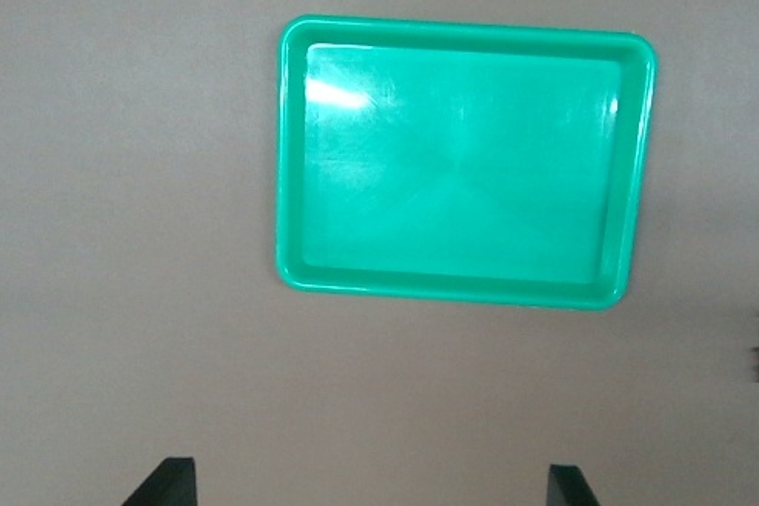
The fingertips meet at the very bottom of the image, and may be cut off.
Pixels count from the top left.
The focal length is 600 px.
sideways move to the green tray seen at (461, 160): 2.3 inches right
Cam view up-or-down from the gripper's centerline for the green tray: up
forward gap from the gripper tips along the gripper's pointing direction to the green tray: 16.6 inches
